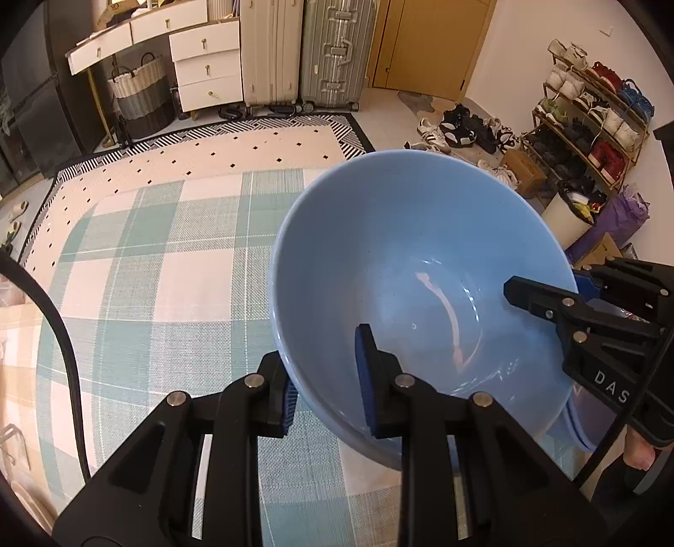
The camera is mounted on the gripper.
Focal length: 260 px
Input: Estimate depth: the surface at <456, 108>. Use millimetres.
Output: 1818 millimetres
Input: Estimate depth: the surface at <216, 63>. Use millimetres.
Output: 1086 millimetres
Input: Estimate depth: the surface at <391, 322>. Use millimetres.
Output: 178 millimetres
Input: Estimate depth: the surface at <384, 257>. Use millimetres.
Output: 185 millimetres
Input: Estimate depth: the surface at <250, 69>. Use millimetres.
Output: 1167 millimetres
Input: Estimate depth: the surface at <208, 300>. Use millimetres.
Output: 228 millimetres
